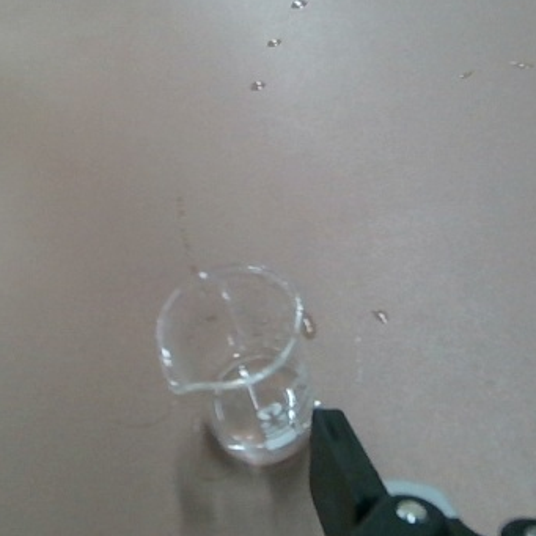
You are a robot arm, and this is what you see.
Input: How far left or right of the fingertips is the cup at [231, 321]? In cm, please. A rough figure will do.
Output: About 4 cm right.
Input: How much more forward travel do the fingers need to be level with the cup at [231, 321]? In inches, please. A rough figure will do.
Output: Around 4 in forward.
